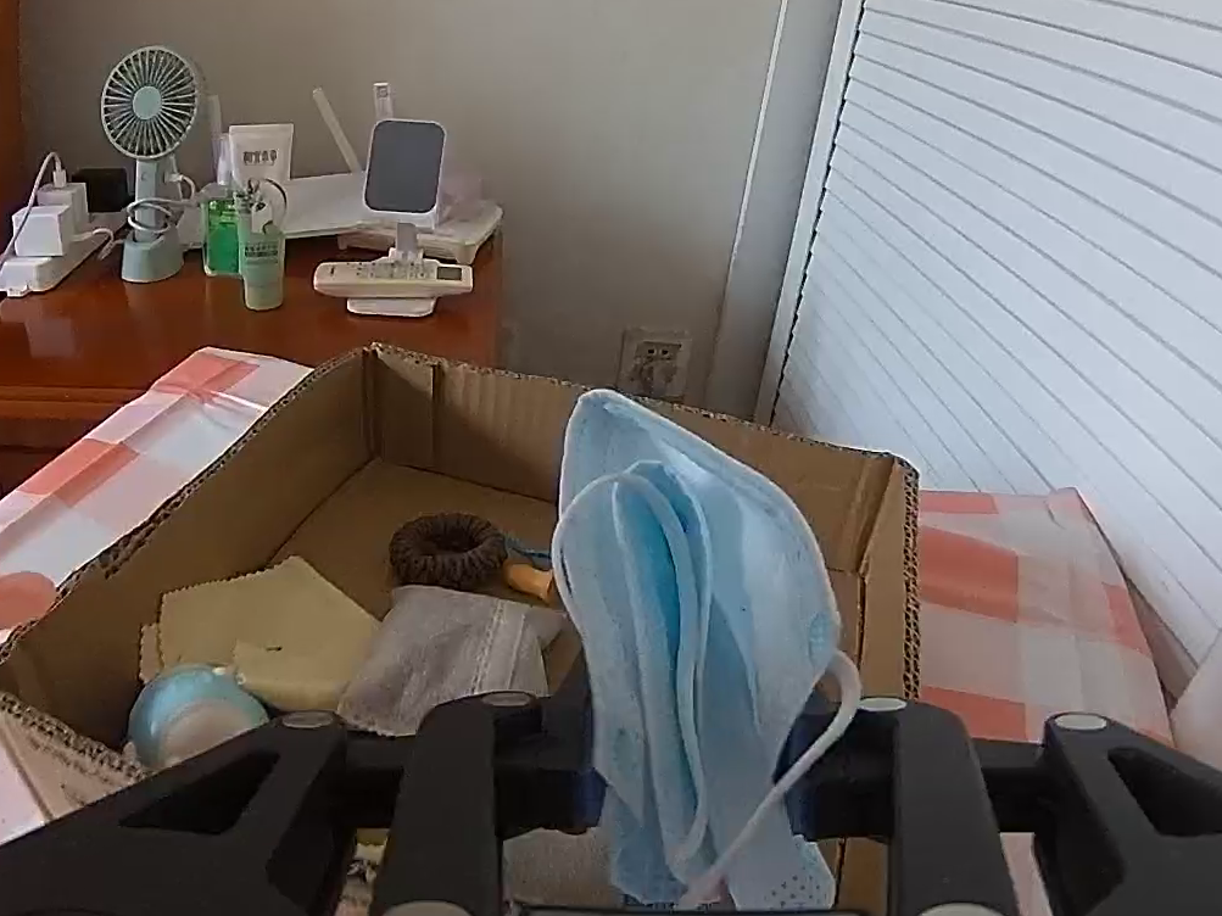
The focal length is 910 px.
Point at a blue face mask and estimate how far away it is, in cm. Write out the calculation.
Pixel: (697, 593)
Opposite edges: (589, 671), (838, 625)
Size in the image = sqrt((838 - 589)^2 + (671 - 625)^2) = 253 px
Real size ≈ 3.3 cm
Distance from the camera = focal length * real size / size in the image = 910 * 3.3 / 253 = 11.9 cm
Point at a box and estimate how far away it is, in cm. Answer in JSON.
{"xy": [385, 439], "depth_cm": 41.5}
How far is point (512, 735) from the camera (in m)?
0.095
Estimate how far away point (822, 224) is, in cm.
95.6
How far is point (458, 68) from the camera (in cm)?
88.0
